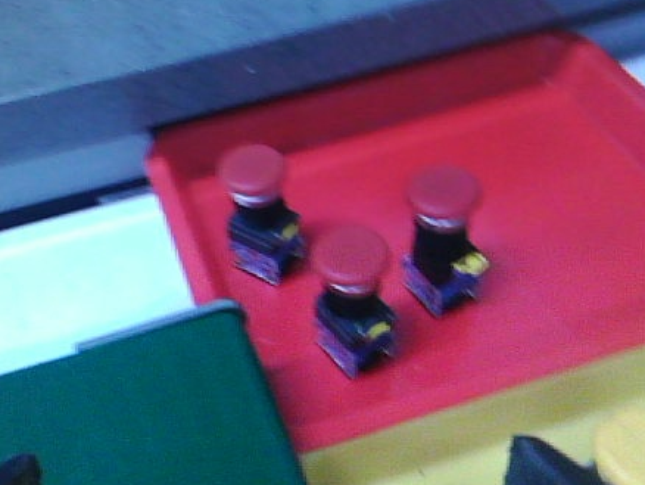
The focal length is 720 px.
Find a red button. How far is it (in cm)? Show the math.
Pixel: (445, 190)
Opposite edges: (410, 193), (480, 193)
Size in pixels = 480 - 410 = 70 px
True size ≈ 3.5 cm
Distance from the camera = focal length * true size / size in pixels = 720 * 3.5 / 70 = 36.0 cm
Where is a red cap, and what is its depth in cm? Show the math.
Pixel: (351, 254)
Opposite edges: (312, 260), (388, 260)
Size in pixels = 388 - 312 = 76 px
True size ≈ 3.5 cm
Distance from the camera = focal length * true size / size in pixels = 720 * 3.5 / 76 = 33.2 cm
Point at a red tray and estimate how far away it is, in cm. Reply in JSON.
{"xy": [605, 224], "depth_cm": 45.0}
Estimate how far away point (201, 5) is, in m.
0.463
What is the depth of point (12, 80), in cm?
42.5
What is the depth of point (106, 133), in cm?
44.7
